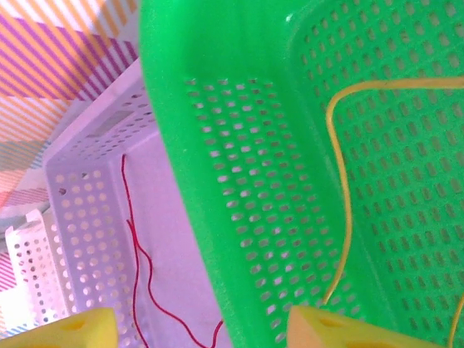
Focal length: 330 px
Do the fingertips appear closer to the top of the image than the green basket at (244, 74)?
no
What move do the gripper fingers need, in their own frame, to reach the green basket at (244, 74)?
0.028 meters right, 0.054 meters up and 0.147 meters forward
